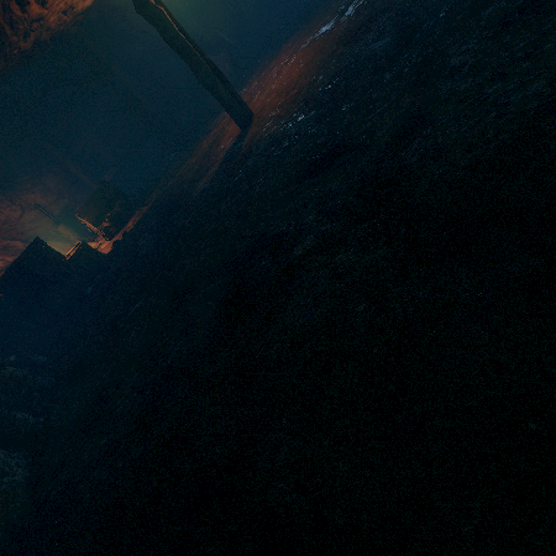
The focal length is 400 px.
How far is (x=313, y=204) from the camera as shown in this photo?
478 cm

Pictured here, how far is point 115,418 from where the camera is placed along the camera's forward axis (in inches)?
188

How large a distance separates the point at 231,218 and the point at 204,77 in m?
4.46

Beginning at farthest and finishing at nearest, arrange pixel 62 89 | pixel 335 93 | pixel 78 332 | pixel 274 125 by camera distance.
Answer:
pixel 62 89 → pixel 78 332 → pixel 274 125 → pixel 335 93

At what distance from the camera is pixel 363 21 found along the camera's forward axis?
813cm

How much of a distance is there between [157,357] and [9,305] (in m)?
9.34

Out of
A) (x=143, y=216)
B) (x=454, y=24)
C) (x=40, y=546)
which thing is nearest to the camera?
(x=40, y=546)

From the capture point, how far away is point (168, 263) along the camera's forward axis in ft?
22.4

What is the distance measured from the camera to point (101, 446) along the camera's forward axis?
447 cm

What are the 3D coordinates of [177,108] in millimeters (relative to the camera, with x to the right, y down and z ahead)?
(-3690, -6057, 14649)

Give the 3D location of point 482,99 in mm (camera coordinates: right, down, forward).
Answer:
(1842, -1599, 3857)

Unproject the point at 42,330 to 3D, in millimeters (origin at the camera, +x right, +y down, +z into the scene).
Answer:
(-7005, 1584, 11257)

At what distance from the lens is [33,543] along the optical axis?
4055mm

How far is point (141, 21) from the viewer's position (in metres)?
13.8

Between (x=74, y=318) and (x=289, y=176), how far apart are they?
675cm

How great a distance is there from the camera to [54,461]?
5.02m

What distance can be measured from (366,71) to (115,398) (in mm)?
6104

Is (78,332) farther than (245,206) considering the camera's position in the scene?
Yes

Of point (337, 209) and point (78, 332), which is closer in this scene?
point (337, 209)

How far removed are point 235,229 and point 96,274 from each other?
683 centimetres

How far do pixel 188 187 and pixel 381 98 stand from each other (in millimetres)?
5762

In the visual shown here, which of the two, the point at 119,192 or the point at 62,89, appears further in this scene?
the point at 62,89

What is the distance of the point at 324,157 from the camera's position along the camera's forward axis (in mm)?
5498
